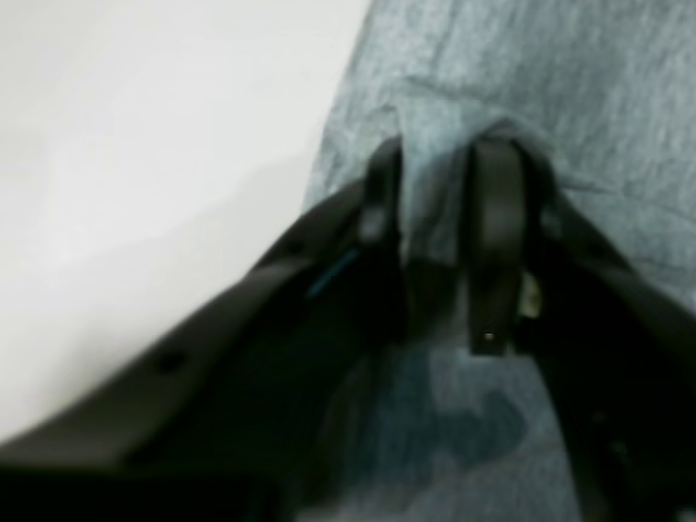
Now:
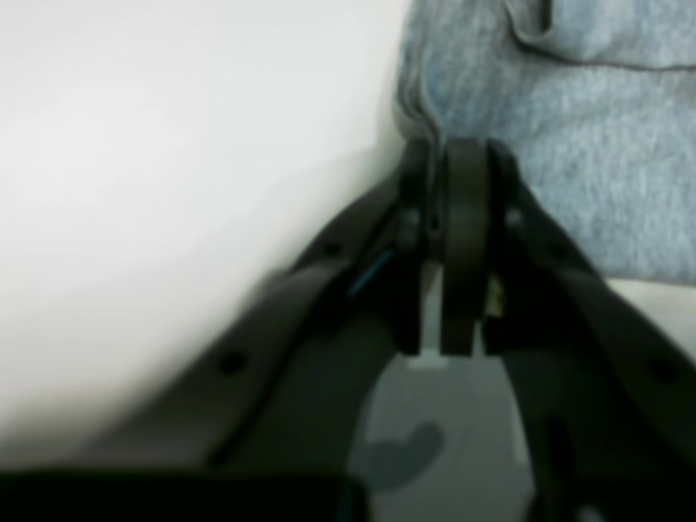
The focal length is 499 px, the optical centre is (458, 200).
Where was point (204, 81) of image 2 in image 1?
out of view
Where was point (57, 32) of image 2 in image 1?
out of view
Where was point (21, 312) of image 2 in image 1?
out of view
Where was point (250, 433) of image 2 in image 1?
on the gripper
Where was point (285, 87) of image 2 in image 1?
out of view
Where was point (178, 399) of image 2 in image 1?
on the gripper
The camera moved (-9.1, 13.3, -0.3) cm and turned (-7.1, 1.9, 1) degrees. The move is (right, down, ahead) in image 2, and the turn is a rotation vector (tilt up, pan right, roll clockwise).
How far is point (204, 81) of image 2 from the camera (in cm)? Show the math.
In image 1: out of view, so can't triangulate
Depth by eye ≈ 13.7 cm
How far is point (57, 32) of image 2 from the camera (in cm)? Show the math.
In image 1: out of view, so can't triangulate
Depth by eye ≈ 12.4 cm
